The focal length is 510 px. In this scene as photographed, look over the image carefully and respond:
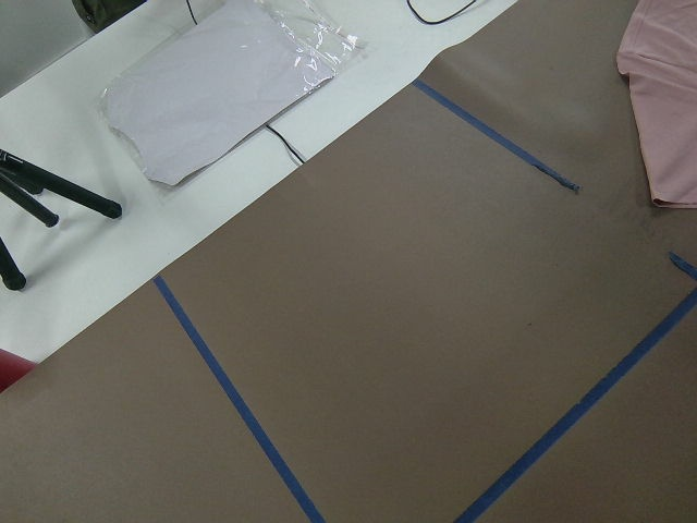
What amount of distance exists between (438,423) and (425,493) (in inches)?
2.31

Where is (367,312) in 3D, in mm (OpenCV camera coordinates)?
(19, 48, 514)

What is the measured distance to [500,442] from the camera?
43.4 cm

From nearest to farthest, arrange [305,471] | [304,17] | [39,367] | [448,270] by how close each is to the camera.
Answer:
1. [305,471]
2. [448,270]
3. [39,367]
4. [304,17]

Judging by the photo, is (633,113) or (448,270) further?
(633,113)

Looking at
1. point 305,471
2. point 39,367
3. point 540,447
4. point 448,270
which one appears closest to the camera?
point 540,447

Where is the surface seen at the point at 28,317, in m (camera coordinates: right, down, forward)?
(-0.456, 0.076, 0.719)

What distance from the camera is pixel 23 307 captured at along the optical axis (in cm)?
72.9

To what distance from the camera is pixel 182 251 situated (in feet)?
2.373

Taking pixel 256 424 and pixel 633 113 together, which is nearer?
pixel 256 424

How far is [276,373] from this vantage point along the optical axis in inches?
19.81

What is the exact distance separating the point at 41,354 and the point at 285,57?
59.7 cm

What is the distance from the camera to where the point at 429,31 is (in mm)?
841

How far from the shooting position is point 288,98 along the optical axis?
2.698ft

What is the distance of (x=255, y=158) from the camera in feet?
2.556

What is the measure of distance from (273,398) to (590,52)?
0.549 meters

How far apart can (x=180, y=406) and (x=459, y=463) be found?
27.3 centimetres

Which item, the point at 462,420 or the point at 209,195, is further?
the point at 209,195

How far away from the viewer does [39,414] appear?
0.531 metres

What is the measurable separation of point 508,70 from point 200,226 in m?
0.466

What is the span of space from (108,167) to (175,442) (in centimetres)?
52.7

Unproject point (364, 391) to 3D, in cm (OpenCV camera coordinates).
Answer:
(1.4, 12.0, 47.8)

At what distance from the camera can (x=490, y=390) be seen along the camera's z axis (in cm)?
45.6
